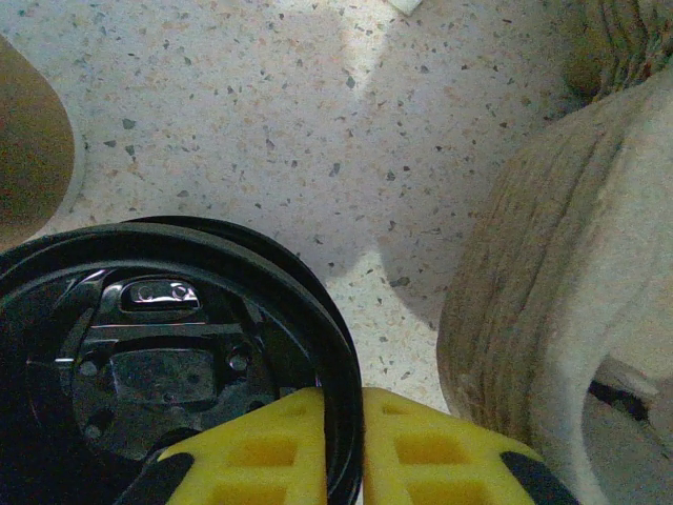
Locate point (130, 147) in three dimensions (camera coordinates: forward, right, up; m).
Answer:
(0.139, -0.070, 0.037)

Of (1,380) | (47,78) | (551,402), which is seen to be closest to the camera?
(551,402)

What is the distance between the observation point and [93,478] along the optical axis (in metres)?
0.097

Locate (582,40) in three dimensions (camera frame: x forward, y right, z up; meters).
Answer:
(0.152, 0.091, 0.081)

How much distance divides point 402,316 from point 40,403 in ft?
0.354

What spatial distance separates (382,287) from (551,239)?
0.080 meters

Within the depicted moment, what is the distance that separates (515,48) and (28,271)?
0.169 metres

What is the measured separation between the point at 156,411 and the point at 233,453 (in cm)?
3.7

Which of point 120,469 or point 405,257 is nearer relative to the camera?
point 120,469

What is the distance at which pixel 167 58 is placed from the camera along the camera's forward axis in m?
0.140

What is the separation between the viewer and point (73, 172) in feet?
0.419

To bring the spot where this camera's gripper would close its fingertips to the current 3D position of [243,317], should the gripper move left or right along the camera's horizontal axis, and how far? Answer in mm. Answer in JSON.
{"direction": "left", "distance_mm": 23}

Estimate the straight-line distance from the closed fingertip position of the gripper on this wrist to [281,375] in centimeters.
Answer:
1.6

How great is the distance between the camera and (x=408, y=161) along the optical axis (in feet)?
0.492

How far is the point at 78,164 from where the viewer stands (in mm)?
130

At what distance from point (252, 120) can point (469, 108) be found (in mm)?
80

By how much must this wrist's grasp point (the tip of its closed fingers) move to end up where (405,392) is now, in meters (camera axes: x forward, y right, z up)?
(0.057, 0.023, -0.015)

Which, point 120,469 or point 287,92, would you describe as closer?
point 120,469

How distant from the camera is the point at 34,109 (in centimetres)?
10.2

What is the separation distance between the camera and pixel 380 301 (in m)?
0.149

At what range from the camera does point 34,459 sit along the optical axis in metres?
0.092

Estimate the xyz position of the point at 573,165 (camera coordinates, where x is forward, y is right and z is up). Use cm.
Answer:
(7.8, 4.5, 1.7)

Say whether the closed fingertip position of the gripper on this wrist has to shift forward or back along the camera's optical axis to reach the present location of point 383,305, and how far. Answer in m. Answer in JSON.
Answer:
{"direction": "forward", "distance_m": 0.056}

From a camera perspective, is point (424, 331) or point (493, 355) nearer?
point (493, 355)

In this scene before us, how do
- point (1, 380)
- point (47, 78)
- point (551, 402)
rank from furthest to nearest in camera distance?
1. point (47, 78)
2. point (1, 380)
3. point (551, 402)

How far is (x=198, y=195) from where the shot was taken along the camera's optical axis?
0.464 ft

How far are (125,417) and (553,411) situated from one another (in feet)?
0.293
